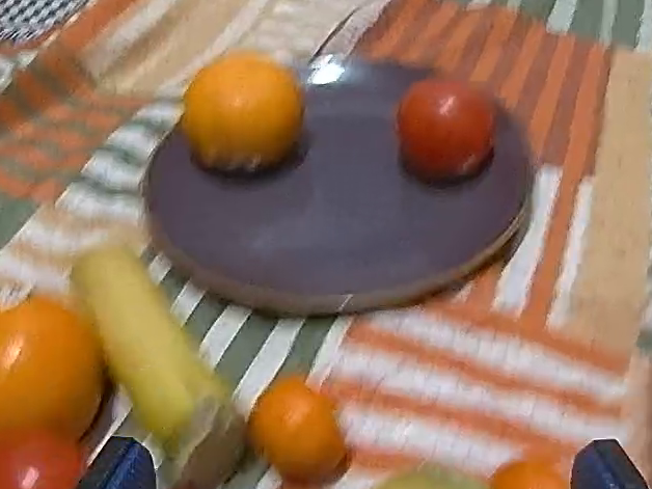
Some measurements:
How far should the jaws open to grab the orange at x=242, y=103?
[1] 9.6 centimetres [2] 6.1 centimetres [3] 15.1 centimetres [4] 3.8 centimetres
[2]
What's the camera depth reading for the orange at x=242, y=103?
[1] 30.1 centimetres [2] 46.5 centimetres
[1]
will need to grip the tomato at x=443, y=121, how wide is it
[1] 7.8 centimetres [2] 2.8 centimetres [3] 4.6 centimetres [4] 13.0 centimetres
[3]
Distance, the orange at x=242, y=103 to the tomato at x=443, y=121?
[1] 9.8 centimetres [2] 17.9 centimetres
[1]
